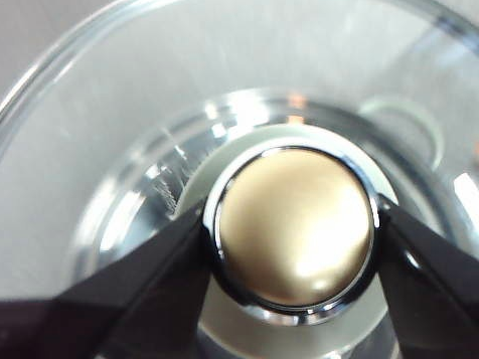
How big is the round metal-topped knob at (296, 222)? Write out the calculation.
Real size ≈ 3.6 cm
Edges: (296, 148), (296, 306)
Apparent size = 306 - 148 = 158 px
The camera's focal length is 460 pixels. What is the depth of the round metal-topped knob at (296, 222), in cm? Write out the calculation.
Depth = focal length * real size / apparent size = 460 * 3.6 / 158 = 10.5 cm
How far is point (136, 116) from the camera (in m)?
0.46
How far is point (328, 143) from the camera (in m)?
0.11
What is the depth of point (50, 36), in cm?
50.6
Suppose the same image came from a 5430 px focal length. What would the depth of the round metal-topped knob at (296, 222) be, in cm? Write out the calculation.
Depth = focal length * real size / apparent size = 5430 * 3.6 / 158 = 123.7 cm
